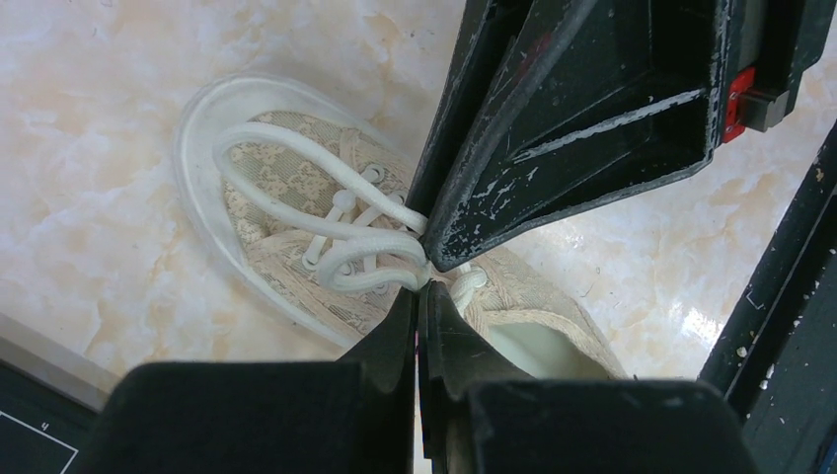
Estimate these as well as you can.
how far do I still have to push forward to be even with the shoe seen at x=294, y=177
65 mm ahead.

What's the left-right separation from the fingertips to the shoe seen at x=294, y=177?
Maybe 60 mm to the left.

